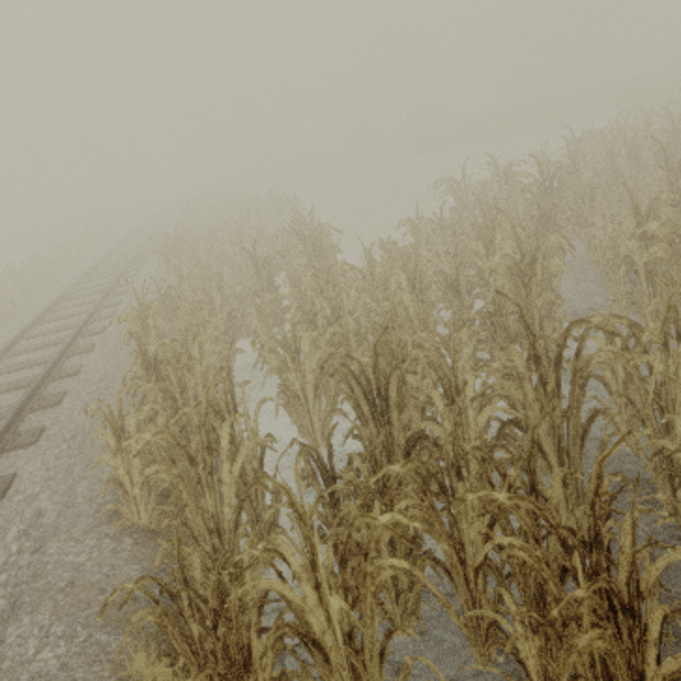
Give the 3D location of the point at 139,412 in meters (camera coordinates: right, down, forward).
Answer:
(-1.84, 0.65, 5.26)

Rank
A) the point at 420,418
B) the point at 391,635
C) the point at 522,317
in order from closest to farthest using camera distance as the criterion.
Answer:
the point at 391,635
the point at 522,317
the point at 420,418

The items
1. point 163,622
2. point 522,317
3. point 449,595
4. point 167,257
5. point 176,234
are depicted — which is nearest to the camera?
point 163,622

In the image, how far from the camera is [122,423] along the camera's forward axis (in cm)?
506

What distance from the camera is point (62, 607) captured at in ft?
14.2

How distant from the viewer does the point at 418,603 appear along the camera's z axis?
445cm

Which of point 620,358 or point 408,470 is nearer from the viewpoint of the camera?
point 408,470

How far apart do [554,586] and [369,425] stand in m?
1.99

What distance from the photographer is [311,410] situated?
6900mm

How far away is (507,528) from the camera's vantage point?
12.3ft

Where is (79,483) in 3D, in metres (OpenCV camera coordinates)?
(-2.79, 1.52, 6.09)

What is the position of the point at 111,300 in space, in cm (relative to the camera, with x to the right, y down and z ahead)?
(-588, -104, 1451)

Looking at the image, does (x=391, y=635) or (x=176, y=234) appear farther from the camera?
(x=176, y=234)

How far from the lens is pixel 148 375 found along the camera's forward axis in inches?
257

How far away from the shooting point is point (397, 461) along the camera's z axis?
3972 millimetres

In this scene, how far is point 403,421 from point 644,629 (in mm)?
2082

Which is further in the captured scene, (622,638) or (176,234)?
(176,234)

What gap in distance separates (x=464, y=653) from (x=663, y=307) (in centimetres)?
271

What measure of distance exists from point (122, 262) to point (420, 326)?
1548 centimetres
